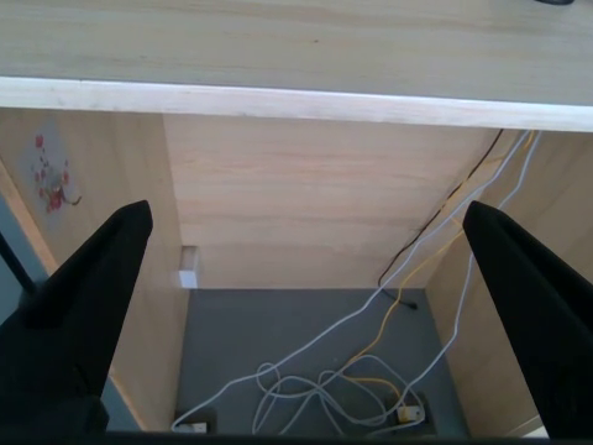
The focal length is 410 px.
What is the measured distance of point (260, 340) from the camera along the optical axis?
117.5 centimetres

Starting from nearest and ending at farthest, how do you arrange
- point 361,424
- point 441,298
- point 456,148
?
point 456,148, point 361,424, point 441,298

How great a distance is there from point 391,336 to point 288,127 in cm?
71.0

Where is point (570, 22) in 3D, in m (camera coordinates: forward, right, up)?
(0.378, 0.241, 0.176)

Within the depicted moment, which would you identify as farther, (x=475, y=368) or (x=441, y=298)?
(x=441, y=298)

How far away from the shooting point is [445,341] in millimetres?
1212

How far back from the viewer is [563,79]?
29.5 centimetres

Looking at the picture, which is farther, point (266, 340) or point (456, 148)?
point (266, 340)

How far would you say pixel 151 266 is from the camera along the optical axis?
0.740m

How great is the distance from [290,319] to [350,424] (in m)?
0.322

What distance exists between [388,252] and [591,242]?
0.507 metres

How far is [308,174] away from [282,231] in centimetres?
20.0

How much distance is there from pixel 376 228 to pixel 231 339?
1.668ft

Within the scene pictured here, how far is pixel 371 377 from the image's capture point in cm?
114.4

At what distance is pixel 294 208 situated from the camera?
102.4 cm

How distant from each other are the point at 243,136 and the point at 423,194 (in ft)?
1.521

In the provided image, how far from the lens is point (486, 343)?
1031 mm

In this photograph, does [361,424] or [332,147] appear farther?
[361,424]

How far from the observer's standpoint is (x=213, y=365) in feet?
3.656

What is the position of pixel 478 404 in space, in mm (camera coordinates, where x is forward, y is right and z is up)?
(1057, 461, -461)

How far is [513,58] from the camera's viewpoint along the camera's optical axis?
0.310 m

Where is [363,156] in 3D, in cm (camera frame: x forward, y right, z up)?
(92.4, 14.9, 14.4)

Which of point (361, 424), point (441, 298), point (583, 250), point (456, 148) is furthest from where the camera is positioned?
point (441, 298)
